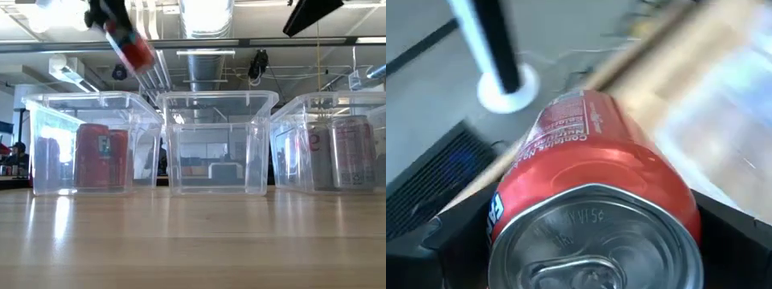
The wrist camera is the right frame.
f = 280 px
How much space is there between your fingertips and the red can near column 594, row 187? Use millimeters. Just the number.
41

